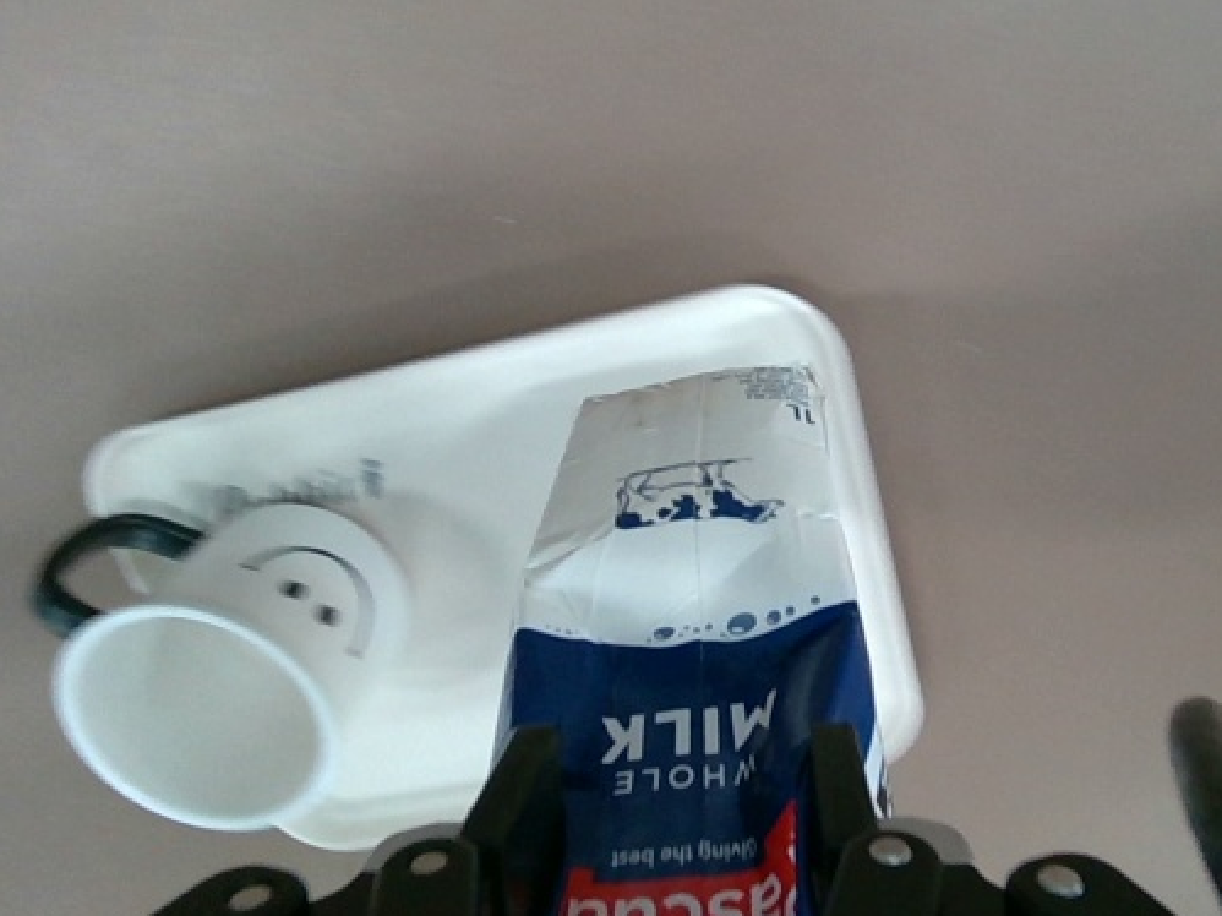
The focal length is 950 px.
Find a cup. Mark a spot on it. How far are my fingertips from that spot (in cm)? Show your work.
Where the fingertips would meet: pixel (682, 770), depth ≈ 16.4 cm
Cup: pixel (209, 696), depth ≈ 34.3 cm
Ahead = object depth − fingertip depth = 34.3 − 16.4 = 17.9 cm
Right of the fingertips ≈ -18.5 cm
Down from the fingertips ≈ 3.9 cm
Straight-line distance = √(ahead² + right² + down²) = √(17.9² + (-18.5)² + 3.9²) = 26.0 cm
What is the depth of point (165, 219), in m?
0.342
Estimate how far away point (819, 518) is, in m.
0.204
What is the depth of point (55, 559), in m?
0.359
